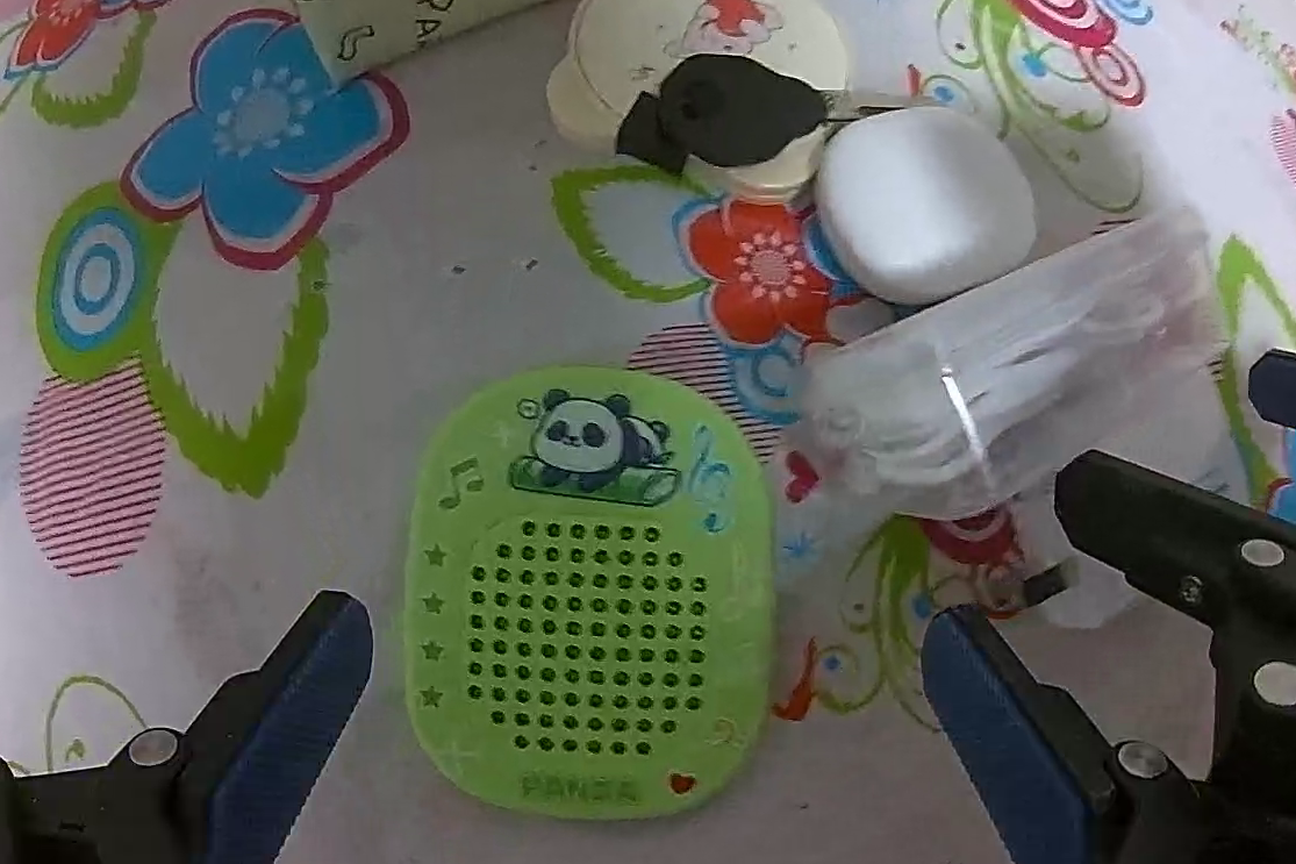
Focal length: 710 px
breadth of the green fan: 72 mm.
